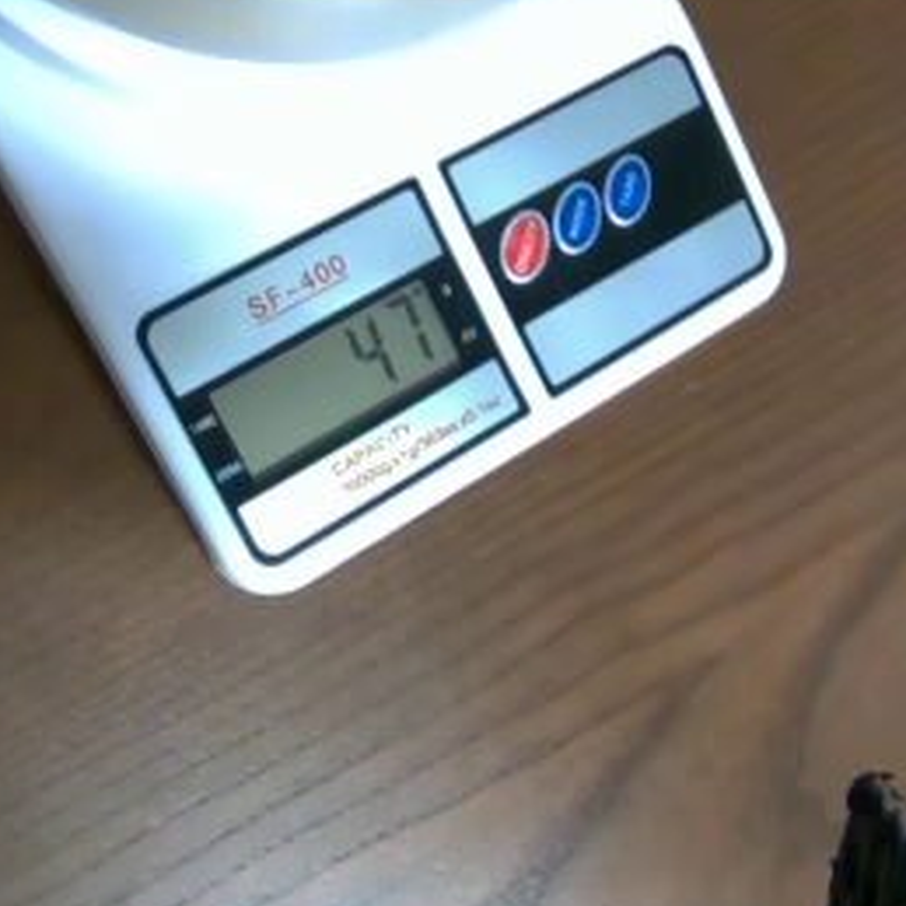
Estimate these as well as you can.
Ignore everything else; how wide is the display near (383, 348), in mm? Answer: approx. 18 mm
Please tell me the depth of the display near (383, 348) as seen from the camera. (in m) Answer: approx. 0.231 m
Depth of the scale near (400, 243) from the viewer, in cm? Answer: approx. 23.2 cm
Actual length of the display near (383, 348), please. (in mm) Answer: approx. 51 mm
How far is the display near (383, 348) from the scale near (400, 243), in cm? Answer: approx. 2.2 cm
